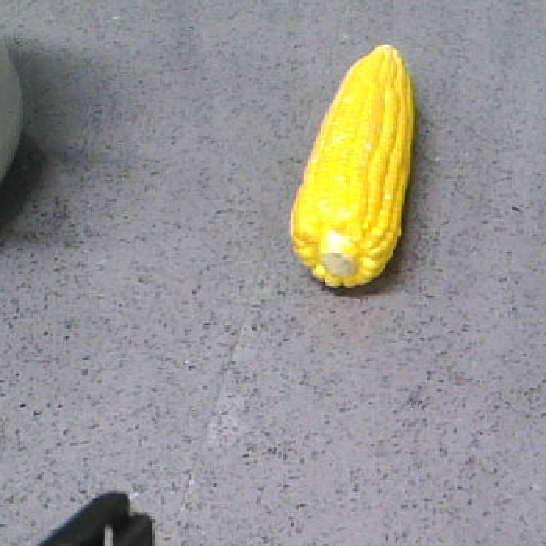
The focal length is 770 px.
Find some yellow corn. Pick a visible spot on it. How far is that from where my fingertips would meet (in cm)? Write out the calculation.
Where the fingertips would meet: pixel (369, 542), depth: about 11.7 cm
Yellow corn: pixel (349, 196), depth: about 34.3 cm
Forward = object depth - fingertip depth = 34.3 - 11.7 = 22.6 cm
Right of the fingertips: about -0.3 cm
Down from the fingertips: about -9.2 cm
Distance = sqrt(forward^2 + right^2 + down^2) = sqrt(22.6^2 + (-0.3)^2 + (-9.2)^2) = 24.4 cm
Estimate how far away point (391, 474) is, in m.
0.30
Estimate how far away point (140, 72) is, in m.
0.49
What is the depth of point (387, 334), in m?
0.35
